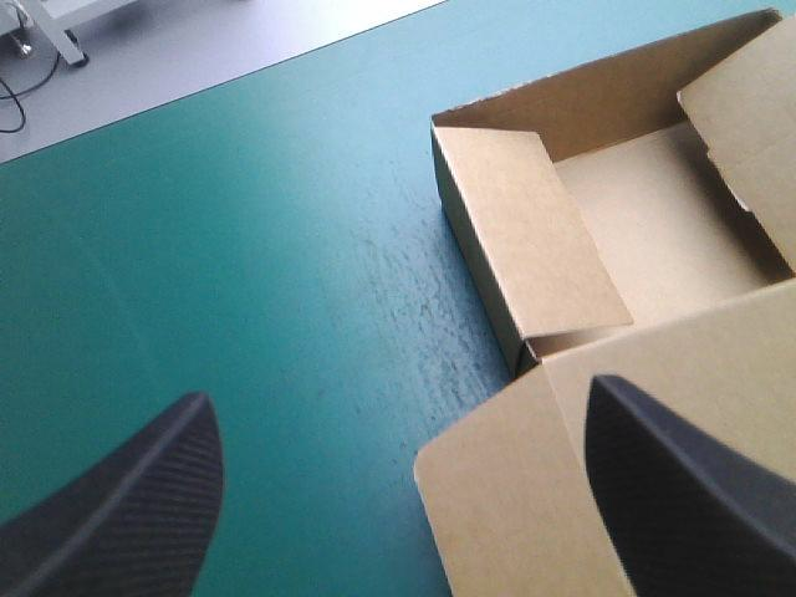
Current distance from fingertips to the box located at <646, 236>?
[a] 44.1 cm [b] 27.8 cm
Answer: [a]
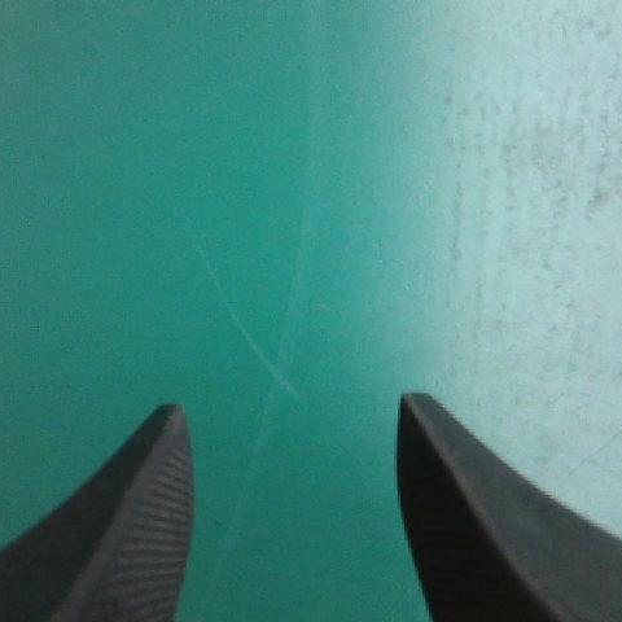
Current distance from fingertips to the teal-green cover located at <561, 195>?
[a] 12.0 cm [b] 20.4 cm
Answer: [b]
